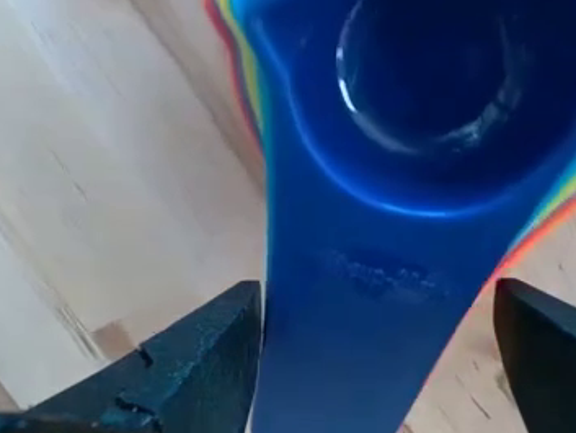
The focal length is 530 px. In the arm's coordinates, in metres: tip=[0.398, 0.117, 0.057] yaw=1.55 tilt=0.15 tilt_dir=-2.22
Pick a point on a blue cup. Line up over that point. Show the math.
Blue cup: pixel (446, 87)
Going straight down, the gripper lands at: (386, 301)
Gap right in the image ~ 0.011 m
Gap up in the image ~ 0.042 m
Image right, in the arm's axes = (cos(yaw), sin(yaw)) = (cos(1.55), sin(1.55)) = (0.021, 1.000)
Image up, in the arm's axes = (-sin(yaw), cos(yaw)) = (-1.000, 0.021)
Move = gap right * image right + gap up * image up = 0.011 * (0.021, 1.000) + 0.042 * (-1.000, 0.021) = (-0.042, 0.012) m
Target = tip + move = (0.398, 0.117) + (-0.042, 0.012) = (0.356, 0.129) m
Length of the move = sqrt((-0.042)**2 + 0.012**2) = 0.044 m
Lined up already (within 0.02 m)? 0.044 >= 0.02, so no
